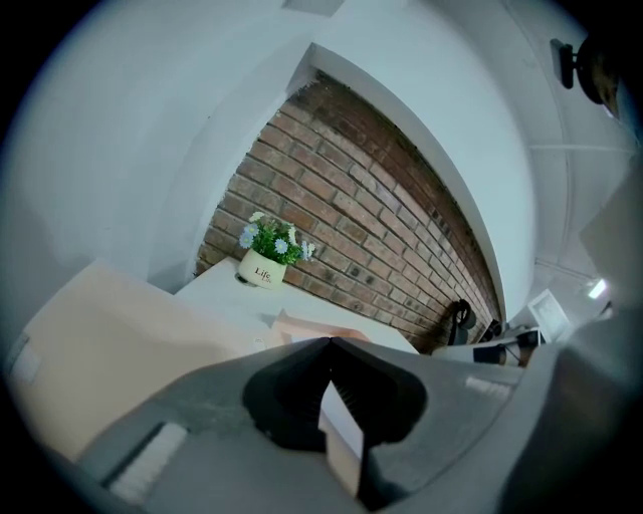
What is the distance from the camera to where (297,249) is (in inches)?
14.61

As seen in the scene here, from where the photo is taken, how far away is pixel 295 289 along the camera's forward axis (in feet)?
1.61

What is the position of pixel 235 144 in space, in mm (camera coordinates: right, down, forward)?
(-237, -308, 309)

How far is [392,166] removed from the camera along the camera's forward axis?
477mm

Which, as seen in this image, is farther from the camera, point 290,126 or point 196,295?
point 290,126

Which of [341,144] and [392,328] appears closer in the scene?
[341,144]

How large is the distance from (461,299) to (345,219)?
90.5 cm

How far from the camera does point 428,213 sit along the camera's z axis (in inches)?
22.40

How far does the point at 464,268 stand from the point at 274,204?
1.08m

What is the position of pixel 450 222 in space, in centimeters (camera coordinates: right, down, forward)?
(62.2, -18.7, 61.7)

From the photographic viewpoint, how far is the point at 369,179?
47.2cm

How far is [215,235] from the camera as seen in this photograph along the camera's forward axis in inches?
15.75

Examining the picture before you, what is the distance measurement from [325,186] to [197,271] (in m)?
0.49

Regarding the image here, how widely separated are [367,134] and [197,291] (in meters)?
0.65

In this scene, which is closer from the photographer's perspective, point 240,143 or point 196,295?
point 196,295

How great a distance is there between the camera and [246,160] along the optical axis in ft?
1.21

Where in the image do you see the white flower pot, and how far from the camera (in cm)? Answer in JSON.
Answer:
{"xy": [262, 270], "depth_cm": 36.3}

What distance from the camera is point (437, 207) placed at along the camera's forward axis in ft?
1.88
